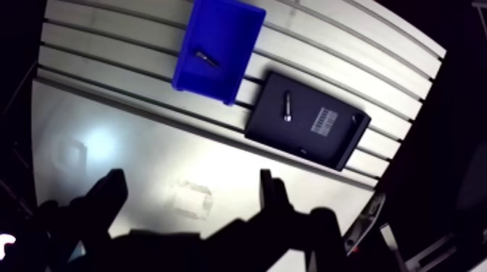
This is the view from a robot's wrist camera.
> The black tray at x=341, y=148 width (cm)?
Roughly 13.1 cm.
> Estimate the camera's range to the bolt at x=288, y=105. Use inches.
19.1 in.
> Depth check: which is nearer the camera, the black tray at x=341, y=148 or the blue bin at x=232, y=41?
The blue bin is in front.
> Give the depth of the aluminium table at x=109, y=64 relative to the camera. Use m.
0.467 m from the camera.
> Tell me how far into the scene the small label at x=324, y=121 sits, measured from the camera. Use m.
Around 0.506 m.
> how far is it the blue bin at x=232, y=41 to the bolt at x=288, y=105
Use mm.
Just about 148 mm.
